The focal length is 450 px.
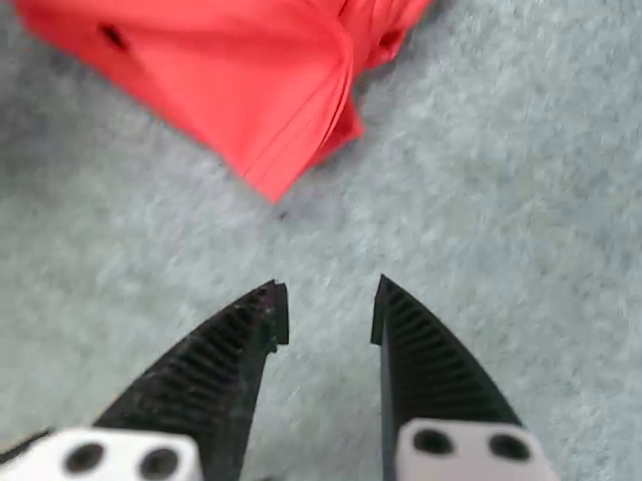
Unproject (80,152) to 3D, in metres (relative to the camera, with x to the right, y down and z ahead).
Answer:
(-0.112, -0.039, 0.219)

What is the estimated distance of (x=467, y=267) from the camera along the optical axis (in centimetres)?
24.4

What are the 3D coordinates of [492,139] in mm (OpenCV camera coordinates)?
(87, -46, 224)

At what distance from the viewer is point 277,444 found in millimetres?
273

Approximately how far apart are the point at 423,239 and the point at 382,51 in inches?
3.77

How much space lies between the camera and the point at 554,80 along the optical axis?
0.712ft

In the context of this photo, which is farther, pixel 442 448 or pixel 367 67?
pixel 367 67

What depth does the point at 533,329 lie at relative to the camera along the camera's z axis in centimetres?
25.7

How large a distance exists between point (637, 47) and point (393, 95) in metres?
0.117

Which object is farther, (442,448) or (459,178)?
(459,178)

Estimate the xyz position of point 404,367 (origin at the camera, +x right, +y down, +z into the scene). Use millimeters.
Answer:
(19, 28, 97)

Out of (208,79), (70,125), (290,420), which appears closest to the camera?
(208,79)

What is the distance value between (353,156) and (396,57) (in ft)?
0.161

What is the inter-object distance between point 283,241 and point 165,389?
0.148 m

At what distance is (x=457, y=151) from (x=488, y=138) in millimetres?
16

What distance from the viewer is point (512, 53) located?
213mm

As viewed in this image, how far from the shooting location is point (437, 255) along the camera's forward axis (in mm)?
241

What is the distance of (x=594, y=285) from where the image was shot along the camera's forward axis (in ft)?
0.820

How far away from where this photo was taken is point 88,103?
0.213 meters

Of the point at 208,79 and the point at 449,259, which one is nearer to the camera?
the point at 208,79

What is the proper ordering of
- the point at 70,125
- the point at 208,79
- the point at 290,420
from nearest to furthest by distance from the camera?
the point at 208,79, the point at 70,125, the point at 290,420

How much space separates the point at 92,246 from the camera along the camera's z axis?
23.3 centimetres

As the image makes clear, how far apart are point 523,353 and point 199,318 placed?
0.602 ft
